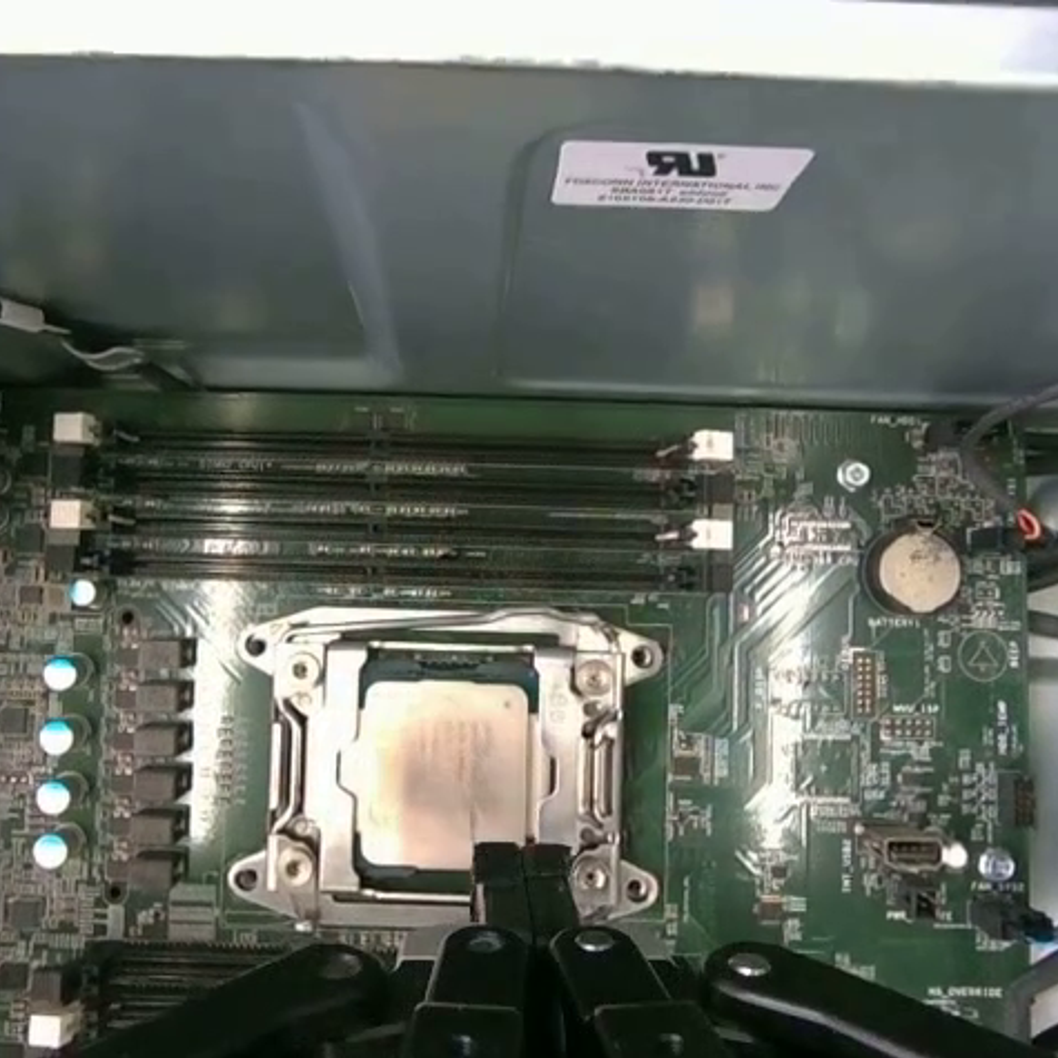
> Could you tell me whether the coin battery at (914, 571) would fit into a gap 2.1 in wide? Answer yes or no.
yes
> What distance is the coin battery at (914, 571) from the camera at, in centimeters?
roughly 21.2 cm
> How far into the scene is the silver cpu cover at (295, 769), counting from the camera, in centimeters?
roughly 20.9 cm
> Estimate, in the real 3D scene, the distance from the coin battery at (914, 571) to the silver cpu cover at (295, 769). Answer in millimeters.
roughly 156 mm
